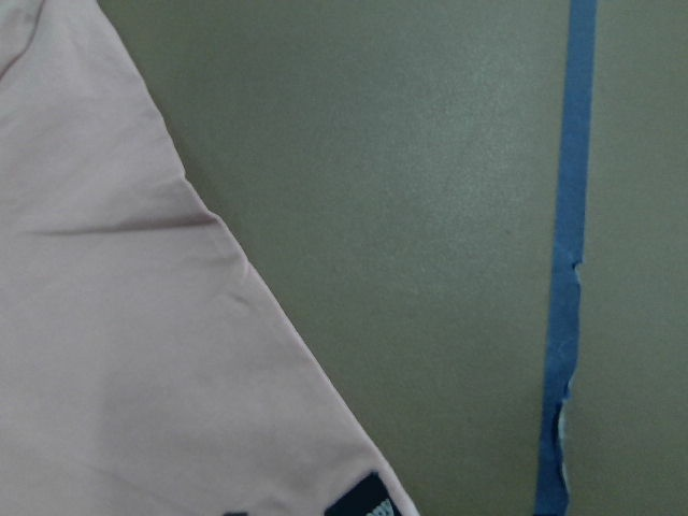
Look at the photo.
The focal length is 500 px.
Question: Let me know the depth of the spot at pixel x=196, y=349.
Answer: Looks like 16.0 cm.

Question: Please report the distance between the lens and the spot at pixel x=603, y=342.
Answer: 15.9 cm from the camera.

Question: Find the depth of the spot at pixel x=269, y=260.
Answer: Around 16.7 cm.

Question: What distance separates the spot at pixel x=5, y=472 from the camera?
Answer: Roughly 15.1 cm.

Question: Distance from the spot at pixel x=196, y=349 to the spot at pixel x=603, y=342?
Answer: Roughly 13.1 cm.

